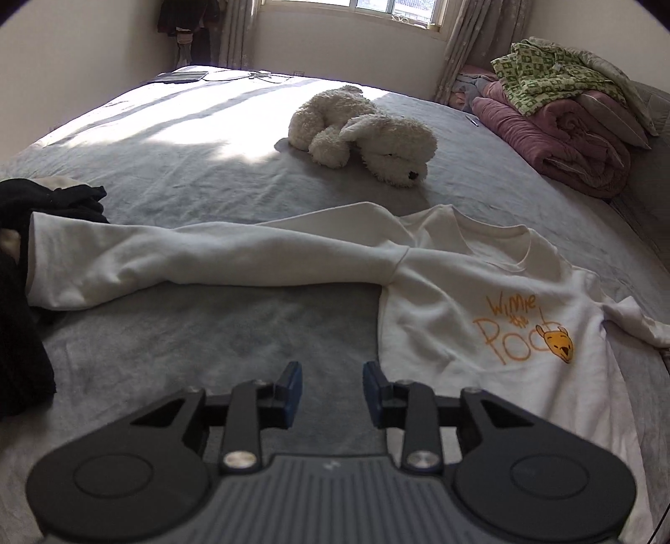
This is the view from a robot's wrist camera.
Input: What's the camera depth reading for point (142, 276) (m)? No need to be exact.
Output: 0.24 m
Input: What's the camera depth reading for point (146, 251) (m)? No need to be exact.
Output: 0.25 m
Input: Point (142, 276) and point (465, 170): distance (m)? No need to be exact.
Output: 0.65 m
